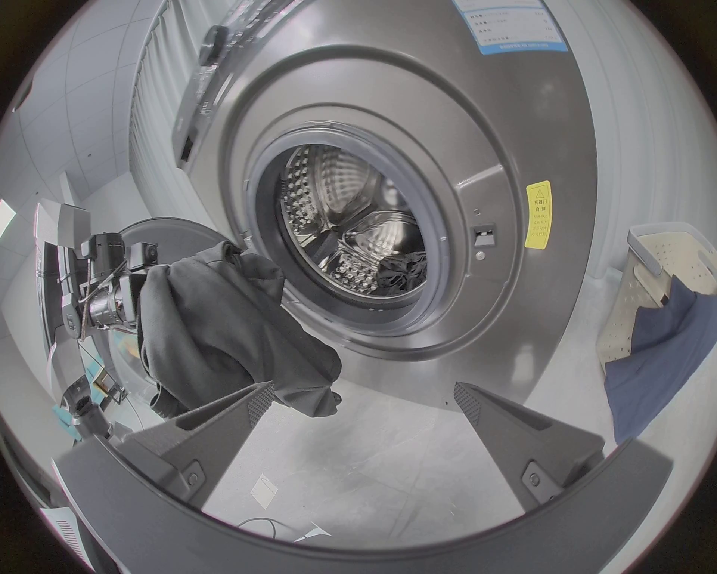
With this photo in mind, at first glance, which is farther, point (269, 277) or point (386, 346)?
point (386, 346)

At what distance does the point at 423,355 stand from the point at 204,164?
50.4 centimetres

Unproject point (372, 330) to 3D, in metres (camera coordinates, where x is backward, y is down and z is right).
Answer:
(-0.324, 0.074, 0.022)

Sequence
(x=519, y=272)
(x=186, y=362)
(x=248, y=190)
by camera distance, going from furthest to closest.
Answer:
1. (x=248, y=190)
2. (x=519, y=272)
3. (x=186, y=362)

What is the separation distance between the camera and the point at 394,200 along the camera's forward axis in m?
0.46

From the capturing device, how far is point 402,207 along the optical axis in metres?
0.46

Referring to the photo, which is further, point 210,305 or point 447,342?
point 447,342

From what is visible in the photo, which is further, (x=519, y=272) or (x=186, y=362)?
(x=519, y=272)

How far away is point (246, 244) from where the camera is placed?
0.36 meters

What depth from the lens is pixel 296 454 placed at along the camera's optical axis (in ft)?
1.47

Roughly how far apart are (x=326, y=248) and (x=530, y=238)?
0.50 metres

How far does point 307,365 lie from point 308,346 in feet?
0.07

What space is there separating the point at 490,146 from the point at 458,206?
0.06m

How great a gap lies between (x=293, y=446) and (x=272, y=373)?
1.671 feet

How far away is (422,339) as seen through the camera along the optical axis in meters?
0.28

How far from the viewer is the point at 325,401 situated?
0.24 m

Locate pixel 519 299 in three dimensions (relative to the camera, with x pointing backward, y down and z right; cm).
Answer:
(-16.1, 1.3, 16.1)

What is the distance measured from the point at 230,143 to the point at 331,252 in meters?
0.41

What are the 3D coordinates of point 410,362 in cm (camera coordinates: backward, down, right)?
(-33.3, 13.9, 9.3)

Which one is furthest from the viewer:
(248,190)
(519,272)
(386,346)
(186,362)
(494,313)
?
(386,346)

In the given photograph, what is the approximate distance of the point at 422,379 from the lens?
356 mm

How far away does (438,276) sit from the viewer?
197 mm

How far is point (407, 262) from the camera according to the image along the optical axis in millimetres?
469
